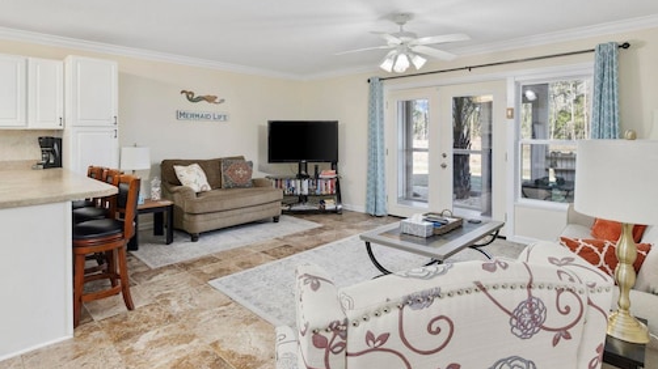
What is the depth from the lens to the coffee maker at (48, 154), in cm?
415.2
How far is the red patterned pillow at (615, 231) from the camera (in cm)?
261.3
